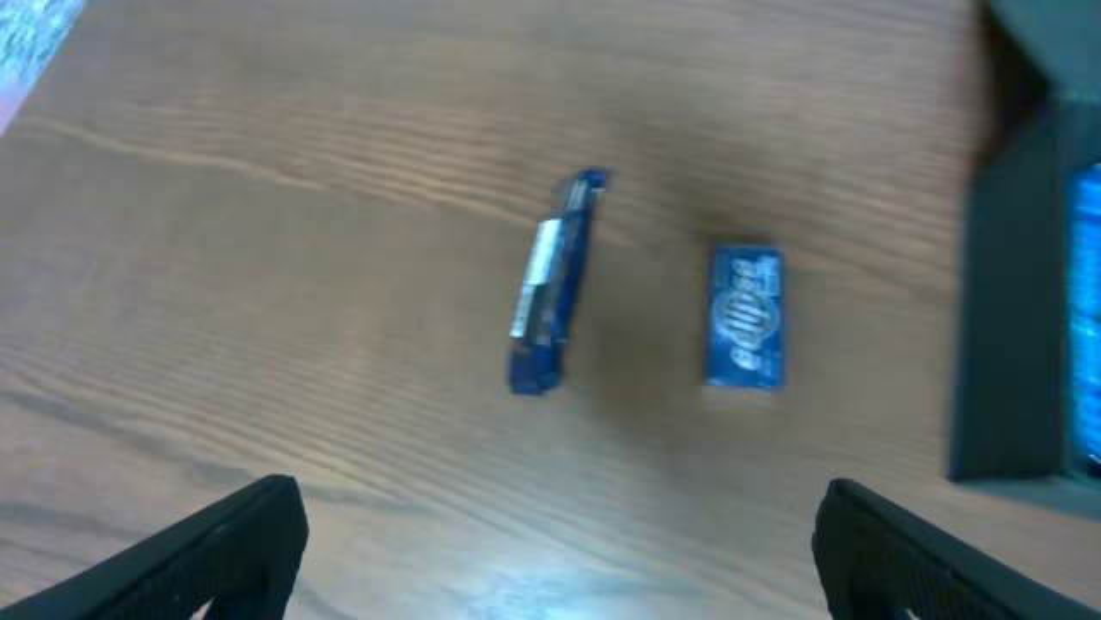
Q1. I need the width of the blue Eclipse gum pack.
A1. 0.038 m

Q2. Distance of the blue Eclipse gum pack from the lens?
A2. 0.313 m

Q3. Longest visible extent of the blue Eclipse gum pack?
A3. 0.079 m

